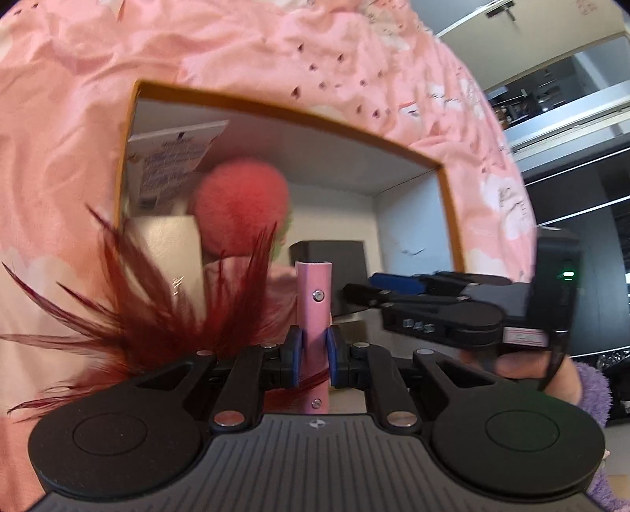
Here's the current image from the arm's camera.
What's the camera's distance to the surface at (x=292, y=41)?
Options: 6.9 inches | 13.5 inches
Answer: 13.5 inches
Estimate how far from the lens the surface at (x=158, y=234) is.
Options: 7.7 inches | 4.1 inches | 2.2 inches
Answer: 7.7 inches
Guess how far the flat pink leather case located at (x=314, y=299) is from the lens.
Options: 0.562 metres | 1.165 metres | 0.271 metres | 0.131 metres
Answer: 0.131 metres
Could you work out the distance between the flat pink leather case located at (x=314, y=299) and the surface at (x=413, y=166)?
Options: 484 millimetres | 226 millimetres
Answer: 226 millimetres
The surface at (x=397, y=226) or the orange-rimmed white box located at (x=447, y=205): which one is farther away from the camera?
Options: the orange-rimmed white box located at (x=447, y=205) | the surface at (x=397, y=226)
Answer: the surface at (x=397, y=226)
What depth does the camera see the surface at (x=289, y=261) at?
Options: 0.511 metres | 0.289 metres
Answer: 0.289 metres
